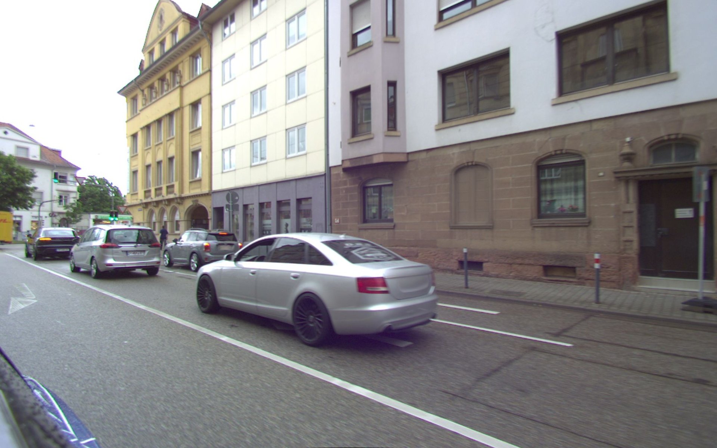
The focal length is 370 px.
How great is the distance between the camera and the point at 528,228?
1043 centimetres

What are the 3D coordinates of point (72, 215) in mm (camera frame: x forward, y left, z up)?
(52217, 39322, 999)

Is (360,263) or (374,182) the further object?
(374,182)

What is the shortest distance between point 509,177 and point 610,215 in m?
2.68

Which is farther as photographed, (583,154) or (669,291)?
(583,154)

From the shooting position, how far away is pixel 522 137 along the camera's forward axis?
10579mm

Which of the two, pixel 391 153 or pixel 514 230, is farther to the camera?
pixel 391 153

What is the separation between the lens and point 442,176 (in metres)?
12.3

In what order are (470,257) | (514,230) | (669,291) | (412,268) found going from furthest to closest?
(470,257), (514,230), (669,291), (412,268)

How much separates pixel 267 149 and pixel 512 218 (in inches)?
496

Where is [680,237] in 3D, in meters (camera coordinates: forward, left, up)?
(8.58, -7.56, -0.33)

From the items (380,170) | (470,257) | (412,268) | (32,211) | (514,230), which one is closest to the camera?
(412,268)

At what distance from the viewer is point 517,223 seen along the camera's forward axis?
10.7 m

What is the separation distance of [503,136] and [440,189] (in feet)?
8.24

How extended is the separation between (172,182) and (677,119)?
28256 mm

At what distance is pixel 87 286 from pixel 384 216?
9.71 metres

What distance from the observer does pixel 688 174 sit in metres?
8.42

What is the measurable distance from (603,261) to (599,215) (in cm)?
109

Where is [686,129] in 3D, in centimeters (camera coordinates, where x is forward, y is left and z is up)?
(824, -738, 201)

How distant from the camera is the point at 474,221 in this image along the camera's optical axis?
11.5 meters

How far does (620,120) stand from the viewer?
9121mm

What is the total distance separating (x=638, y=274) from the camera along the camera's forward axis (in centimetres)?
870

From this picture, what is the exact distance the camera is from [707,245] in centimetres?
675
